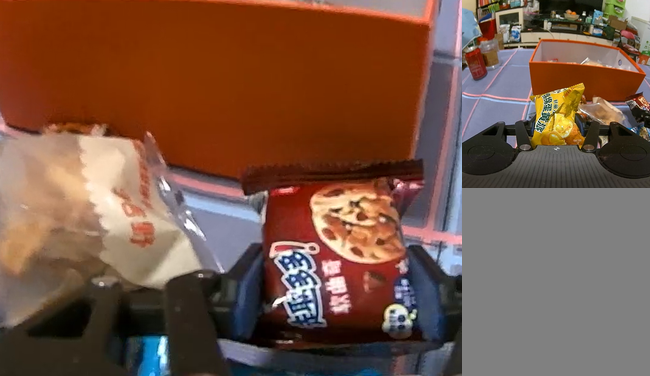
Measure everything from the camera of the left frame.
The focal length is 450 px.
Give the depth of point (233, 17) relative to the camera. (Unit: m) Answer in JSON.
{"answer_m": 0.169}

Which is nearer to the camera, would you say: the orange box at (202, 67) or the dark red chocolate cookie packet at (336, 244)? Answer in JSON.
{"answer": "dark red chocolate cookie packet"}

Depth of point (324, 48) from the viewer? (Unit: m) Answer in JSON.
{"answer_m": 0.163}

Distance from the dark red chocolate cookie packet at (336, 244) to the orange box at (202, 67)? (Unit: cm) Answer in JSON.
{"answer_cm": 10.5}

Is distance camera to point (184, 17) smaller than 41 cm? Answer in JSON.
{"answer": true}

